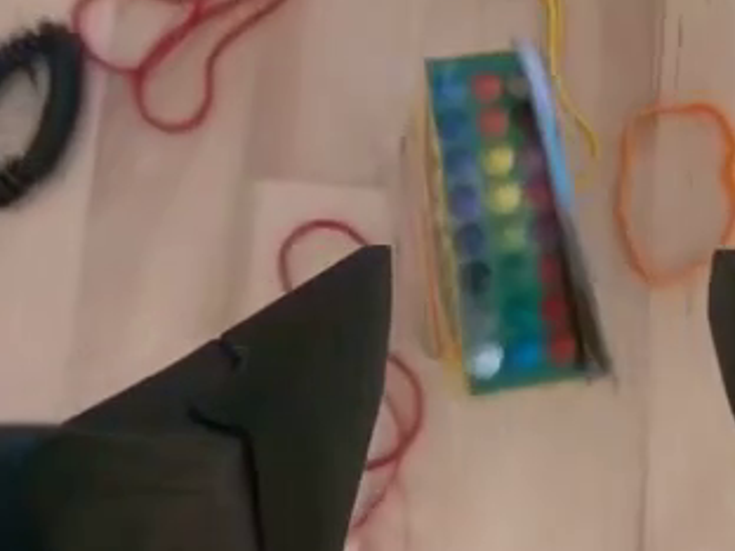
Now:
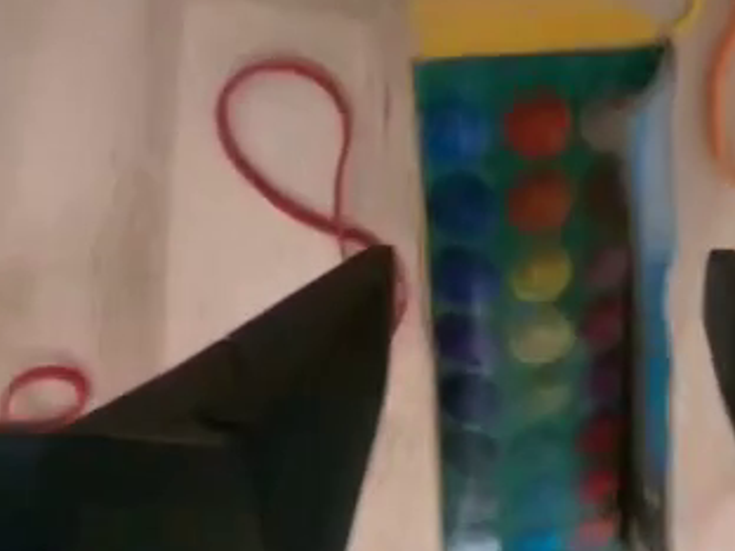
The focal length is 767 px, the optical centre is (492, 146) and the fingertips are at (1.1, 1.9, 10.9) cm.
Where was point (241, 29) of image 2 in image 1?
[298, 203]
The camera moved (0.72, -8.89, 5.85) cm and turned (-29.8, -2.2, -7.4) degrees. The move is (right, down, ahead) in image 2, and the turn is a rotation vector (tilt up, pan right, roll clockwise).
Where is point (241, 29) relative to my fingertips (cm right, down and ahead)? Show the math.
In image 1: (298, 203)
Lens distortion: small
Corrected for the turn = (298, 203) rotated by (29.8, 2.2, 7.4) degrees = (331, -246)
Disparity in y = -246 - 29 = -275 px
Pixels from centre = -246 - 146 = -392 px
Depth = (focal length * move down - pixels from centre * move ahead) / disparity = (767 * (-8.89) - (-392) * 5.85) / (-275) = (-6818.63 - (-2293.2)) / (-275) = -4525.43 / (-275) = 16.5 cm
Right of the camera = (x - centre x) * depth / focal length = (241 - 492) * 16.5 / 767 = -5.4 cm
Down from the camera = (y - centre y) * depth / focal length = (29 - 146) * 16.5 / 767 = -2.5 cm
From the fingertips = (right, down, depth) - fingertips = (-5.4, -2.5, 16.5) - (1.1, 1.9, 10.9) = (-6.5, -4.4, 5.6) cm
If I closed now, would that point be between the fingertips? no
